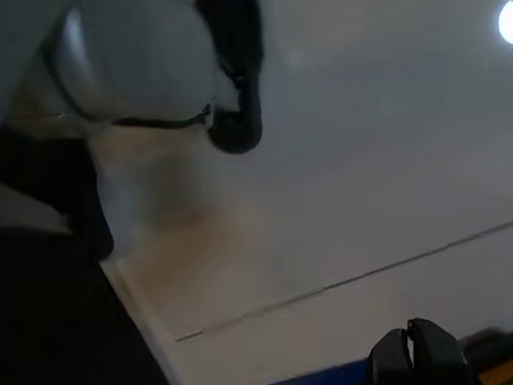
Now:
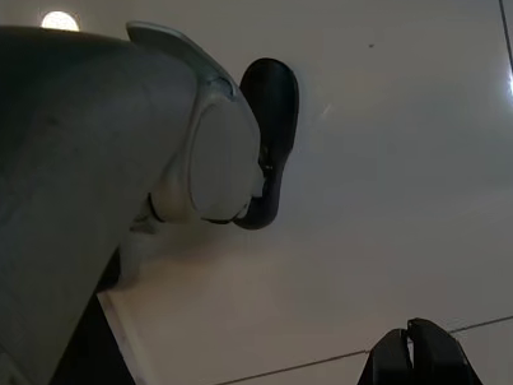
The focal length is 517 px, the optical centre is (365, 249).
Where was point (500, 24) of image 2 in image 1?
out of view
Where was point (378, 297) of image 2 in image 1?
[381, 215]
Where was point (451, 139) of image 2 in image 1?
[439, 35]
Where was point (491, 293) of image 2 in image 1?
[498, 198]
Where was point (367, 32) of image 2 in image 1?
out of view
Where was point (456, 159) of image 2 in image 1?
[447, 57]
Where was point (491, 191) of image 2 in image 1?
[488, 88]
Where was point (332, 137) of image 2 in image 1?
[314, 46]
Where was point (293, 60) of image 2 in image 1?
out of view
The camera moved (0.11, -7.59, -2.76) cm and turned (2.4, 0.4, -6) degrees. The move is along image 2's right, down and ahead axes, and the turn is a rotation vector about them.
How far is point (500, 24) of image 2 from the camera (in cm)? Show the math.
Match in image 1: out of view, so can't triangulate
Estimated depth ≈ 59.8 cm
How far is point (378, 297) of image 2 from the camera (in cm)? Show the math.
Match in image 1: (381, 215)
Lens distortion: small
Without the rotation = (381, 215) rotated by (-2.4, -0.4, 6) degrees = (380, 238)
Disparity in y = 238 - 297 = -59 px
Pixels from centre = 238 - 249 = -11 px
Depth = (focal length · move down - pixels from centre · move ahead) / disparity = (517 · (-7.59) - (-11) · (-2.76)) / (-59) = (-3924.03 - 30.36) / (-59) = -3954.39 / (-59) = 67.0 cm
